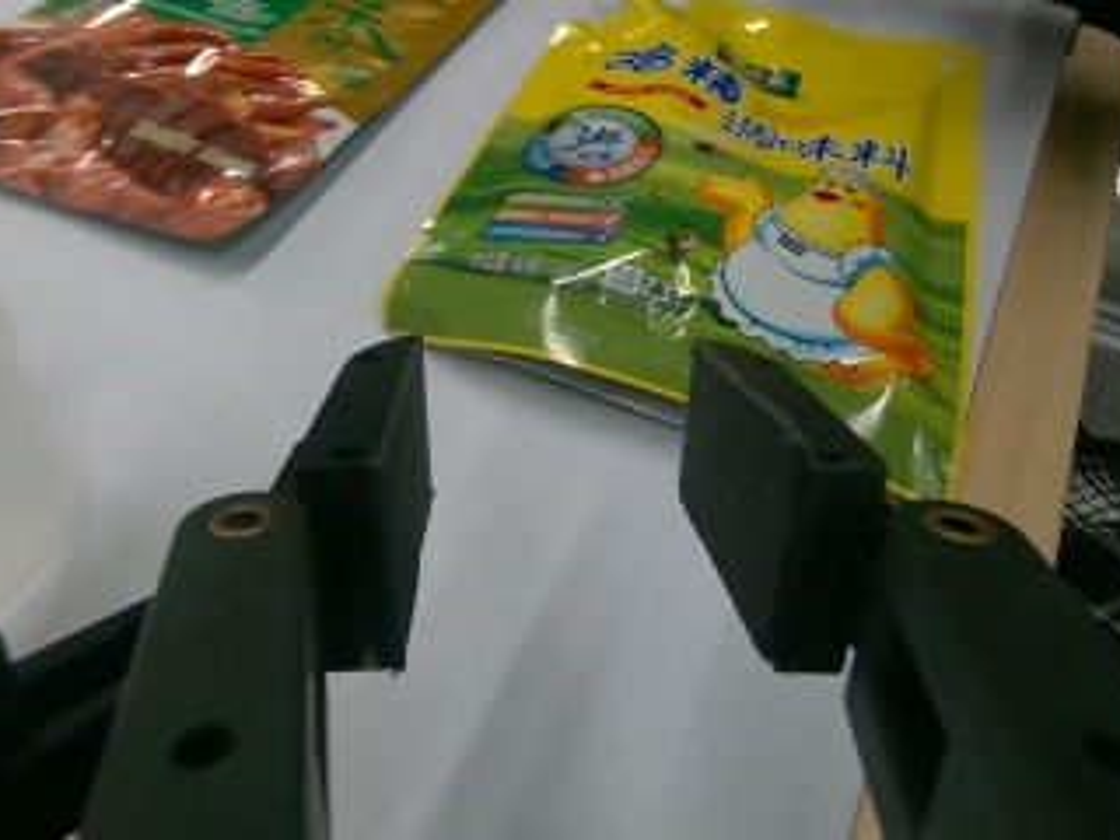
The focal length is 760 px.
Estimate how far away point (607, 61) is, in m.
0.26
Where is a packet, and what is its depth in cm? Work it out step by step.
Position in the image: (715, 190)
Edge pixels: (495, 128), (972, 282)
Apparent size = √((972 - 495)² + (282 - 128)²) = 501 px
Real size ≈ 15.0 cm
Distance from the camera = focal length × real size / apparent size = 760 × 15.0 / 501 = 22.8 cm
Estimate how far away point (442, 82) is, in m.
0.29
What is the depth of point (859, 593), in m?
0.08
